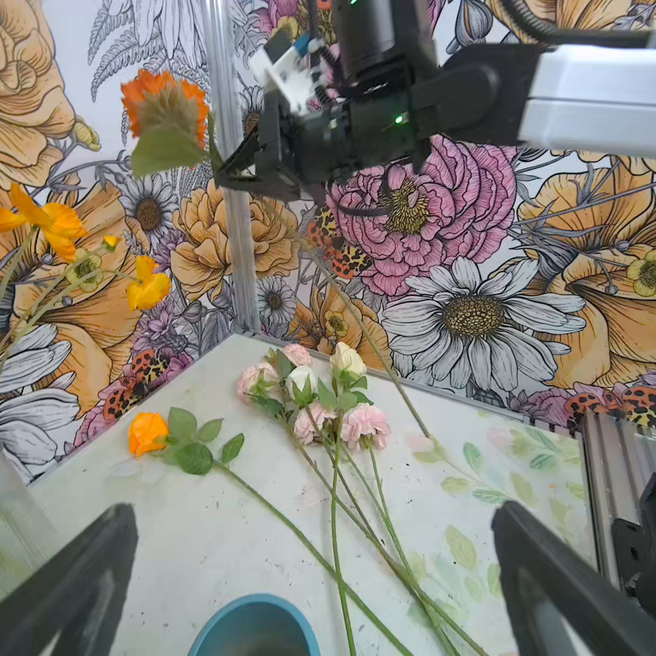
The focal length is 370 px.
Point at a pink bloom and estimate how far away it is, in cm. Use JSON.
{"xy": [363, 420], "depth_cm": 55.9}
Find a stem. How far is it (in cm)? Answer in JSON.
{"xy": [217, 463], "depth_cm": 55.1}
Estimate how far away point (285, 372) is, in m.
0.676
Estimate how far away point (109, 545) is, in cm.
8.4
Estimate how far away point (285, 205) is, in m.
0.779
